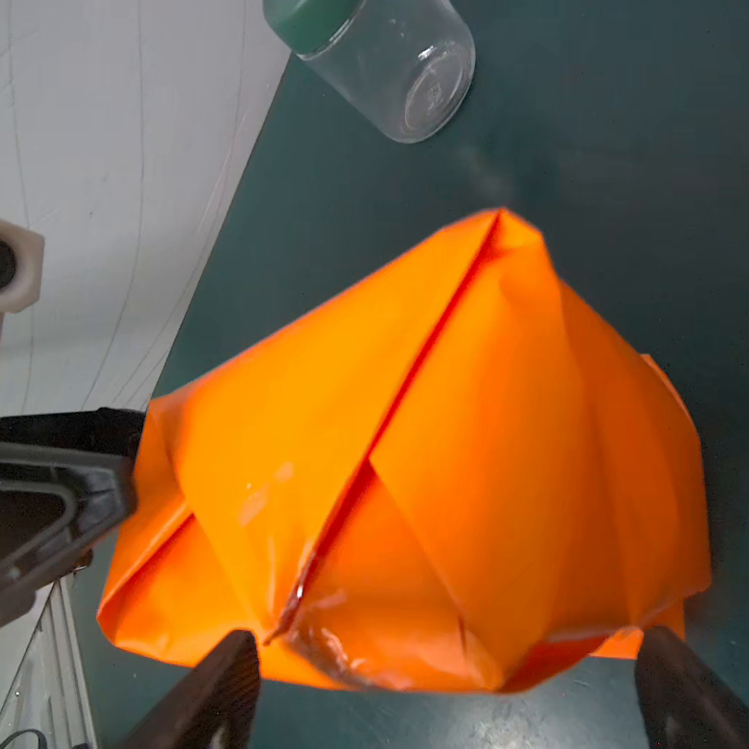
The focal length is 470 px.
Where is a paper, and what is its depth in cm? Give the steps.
Location: (479, 450)
Edges: (281, 329), (498, 692)
Size in pixels = sqrt((498 - 281)**2 + (692 - 329)**2) = 423 px
True size ~ 9.4 cm
Depth = focal length * true size / size in pixels = 470 * 9.4 / 423 = 10.4 cm
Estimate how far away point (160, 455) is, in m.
0.14
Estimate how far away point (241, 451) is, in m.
0.12
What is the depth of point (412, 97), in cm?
31.0
